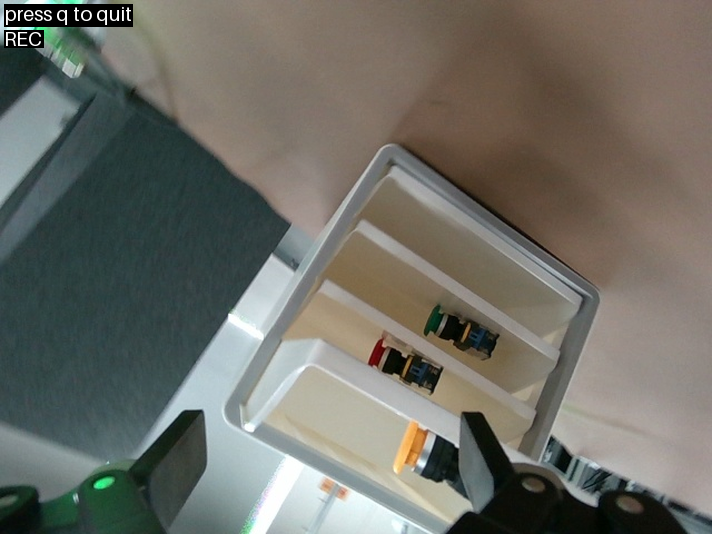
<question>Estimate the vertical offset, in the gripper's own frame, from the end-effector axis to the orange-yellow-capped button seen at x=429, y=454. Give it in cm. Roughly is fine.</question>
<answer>7cm down</answer>
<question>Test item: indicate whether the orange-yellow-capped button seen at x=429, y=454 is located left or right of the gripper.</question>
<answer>right</answer>
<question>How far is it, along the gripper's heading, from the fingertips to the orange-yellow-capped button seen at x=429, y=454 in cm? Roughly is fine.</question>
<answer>11cm</answer>
